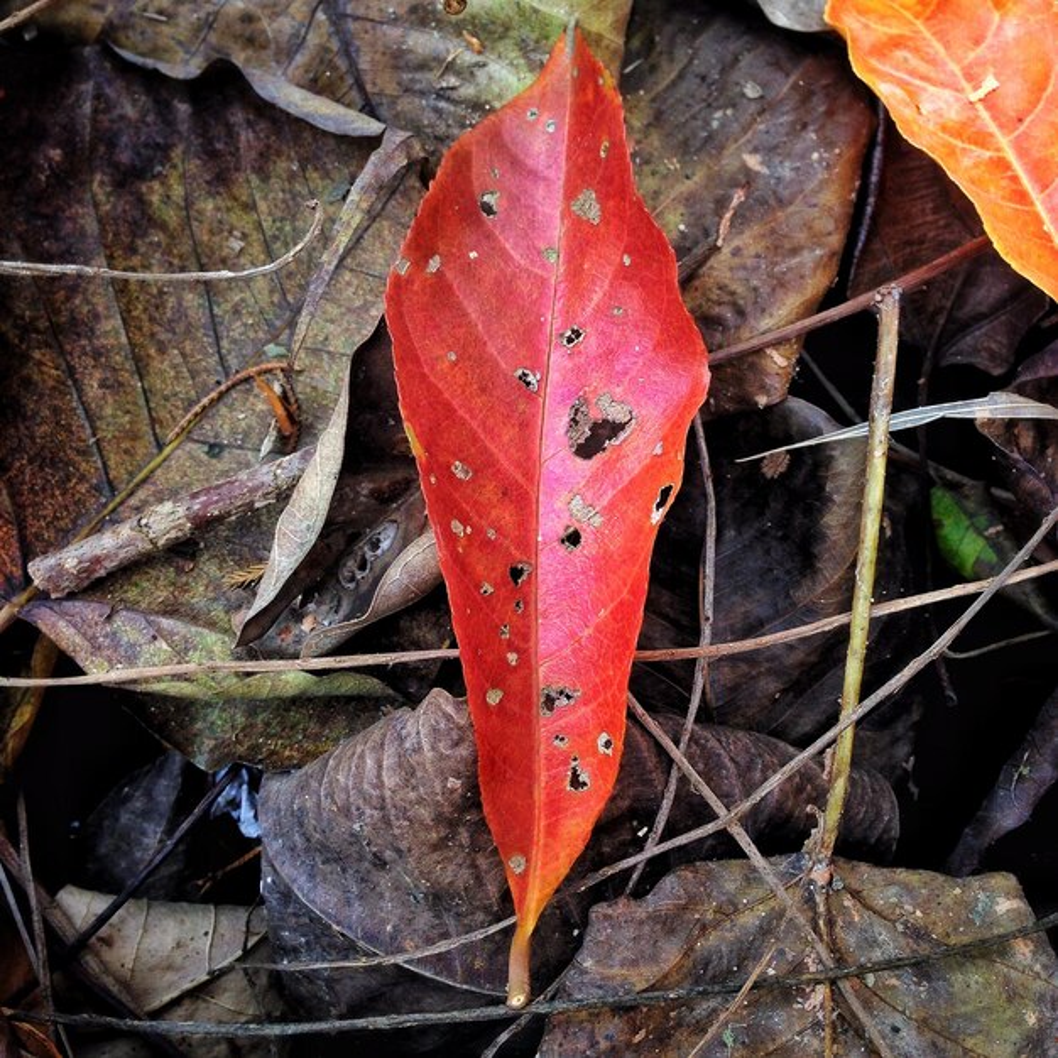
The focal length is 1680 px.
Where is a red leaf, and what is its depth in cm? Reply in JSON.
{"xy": [541, 448], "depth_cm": 19.9}
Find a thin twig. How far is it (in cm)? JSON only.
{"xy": [541, 1006], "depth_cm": 21.0}
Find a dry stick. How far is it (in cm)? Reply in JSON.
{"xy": [861, 567], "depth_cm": 22.0}
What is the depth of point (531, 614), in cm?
20.2
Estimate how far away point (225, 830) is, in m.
0.254
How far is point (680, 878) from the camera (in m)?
0.218
